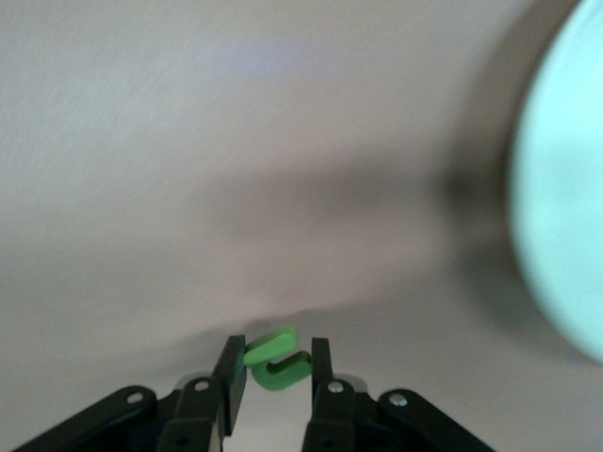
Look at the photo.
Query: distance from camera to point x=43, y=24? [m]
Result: 0.146
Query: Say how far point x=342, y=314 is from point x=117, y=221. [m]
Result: 0.114
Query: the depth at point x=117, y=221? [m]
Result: 0.165
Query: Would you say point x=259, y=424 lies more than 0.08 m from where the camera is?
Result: yes
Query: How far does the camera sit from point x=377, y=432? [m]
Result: 0.105
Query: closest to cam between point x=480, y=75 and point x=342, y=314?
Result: point x=480, y=75
